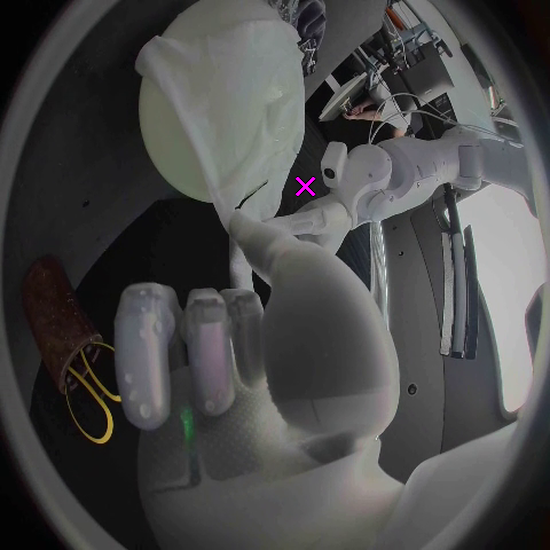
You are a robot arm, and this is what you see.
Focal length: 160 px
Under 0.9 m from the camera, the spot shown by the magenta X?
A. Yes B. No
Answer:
B
